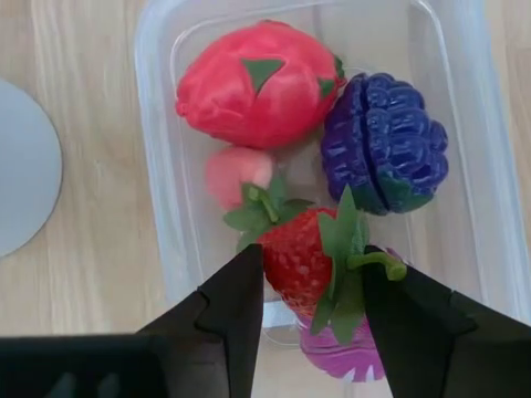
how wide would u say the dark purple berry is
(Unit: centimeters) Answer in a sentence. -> For the dark purple berry, the width is 4.8 cm.
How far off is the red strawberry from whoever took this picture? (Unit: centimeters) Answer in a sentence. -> The red strawberry sits 10.3 cm from the camera.
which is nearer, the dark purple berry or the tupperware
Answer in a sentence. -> Of the dark purple berry and the tupperware, the one in front from the camera's view is the dark purple berry.
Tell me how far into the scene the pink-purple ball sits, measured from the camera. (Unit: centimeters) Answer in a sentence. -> The pink-purple ball sits 12.1 cm from the camera.
